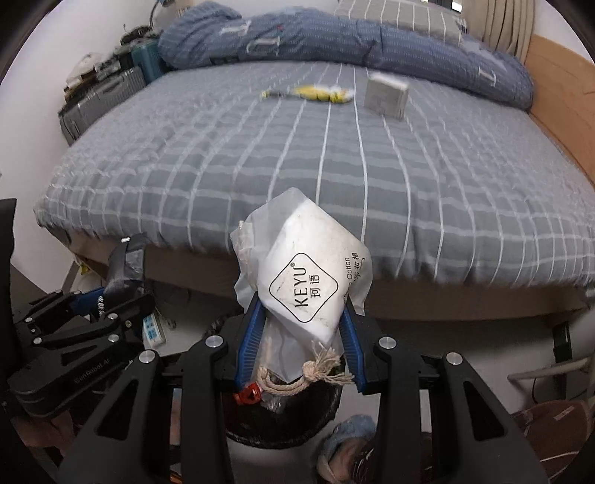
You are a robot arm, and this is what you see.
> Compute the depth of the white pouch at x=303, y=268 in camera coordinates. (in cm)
10.2 cm
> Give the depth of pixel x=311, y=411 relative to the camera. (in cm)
36.2 cm
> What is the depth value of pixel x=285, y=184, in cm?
23.6 cm
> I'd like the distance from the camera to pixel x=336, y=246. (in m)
0.112 m
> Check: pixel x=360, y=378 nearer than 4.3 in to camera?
Yes
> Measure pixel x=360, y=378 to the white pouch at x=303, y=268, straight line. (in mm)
54 mm
